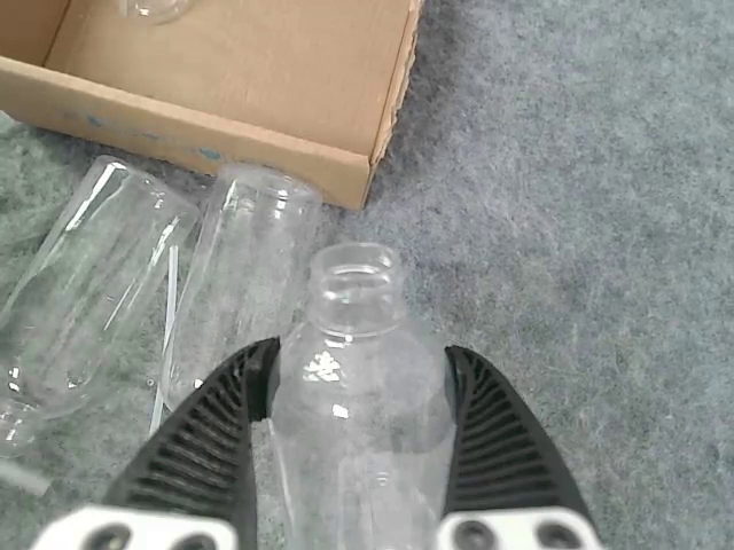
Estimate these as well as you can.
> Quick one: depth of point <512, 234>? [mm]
229 mm.
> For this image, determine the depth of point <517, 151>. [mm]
236 mm.
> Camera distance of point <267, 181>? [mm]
205 mm.
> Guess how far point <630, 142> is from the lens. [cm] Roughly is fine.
24 cm.
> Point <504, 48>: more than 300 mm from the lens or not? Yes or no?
No.
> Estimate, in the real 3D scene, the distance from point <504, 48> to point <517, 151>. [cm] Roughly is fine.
5 cm.
